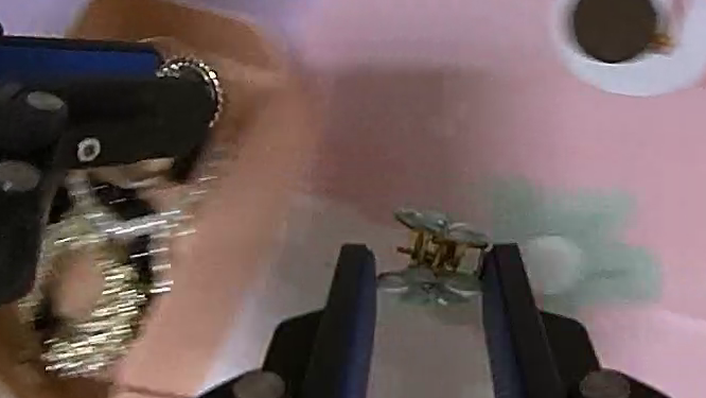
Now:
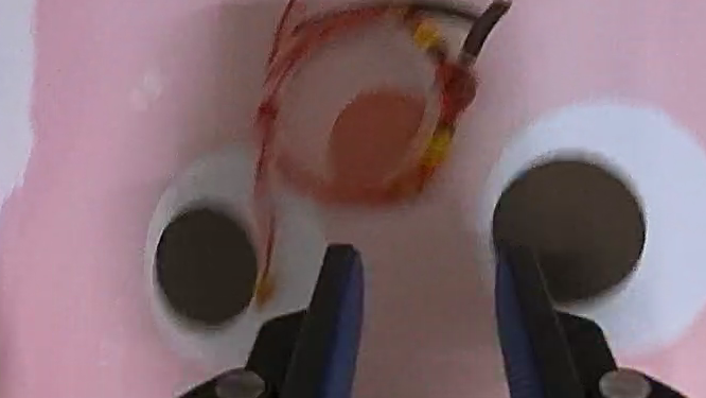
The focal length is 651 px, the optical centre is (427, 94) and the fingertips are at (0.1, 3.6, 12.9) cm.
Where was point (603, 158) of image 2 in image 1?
out of view
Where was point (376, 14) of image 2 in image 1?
out of view
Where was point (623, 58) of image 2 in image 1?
out of view
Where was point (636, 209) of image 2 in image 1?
out of view
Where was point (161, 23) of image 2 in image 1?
out of view
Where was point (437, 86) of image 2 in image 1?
out of view
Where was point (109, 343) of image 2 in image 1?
[499, 48]
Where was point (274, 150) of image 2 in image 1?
out of view
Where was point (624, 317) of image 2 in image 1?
out of view
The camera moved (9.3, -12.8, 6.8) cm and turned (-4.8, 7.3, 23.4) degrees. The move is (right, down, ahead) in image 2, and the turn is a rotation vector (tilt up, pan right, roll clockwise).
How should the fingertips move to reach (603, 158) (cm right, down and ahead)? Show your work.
Match in image 1: out of view, so can't triangulate
Depth ≈ 17.1 cm
Right of the camera ≈ 4.8 cm
Down from the camera ≈ 1.7 cm
Offset = (right, down, depth) − fingertips = (4.8, 1.7, 17.1) − (0.1, 3.6, 12.9) = (4.7, -1.9, 4.2) cm
Between the fingers? no
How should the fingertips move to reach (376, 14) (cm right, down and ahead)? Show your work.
Match in image 1: out of view, so can't triangulate
Depth ≈ 20.4 cm
Right of the camera = (x − centre x) × depth ÷ focal length = (376 − 427) × 20.4 ÷ 651 = -1.6 cm
Down from the camera = (y − centre y) × depth ÷ focal length = (14 − 94) × 20.4 ÷ 651 = -2.5 cm
Offset = (right, down, depth) − fingertips = (-1.6, -2.5, 20.4) − (0.1, 3.6, 12.9) = (-1.7, -6.1, 7.5) cm
Between the fingers? no
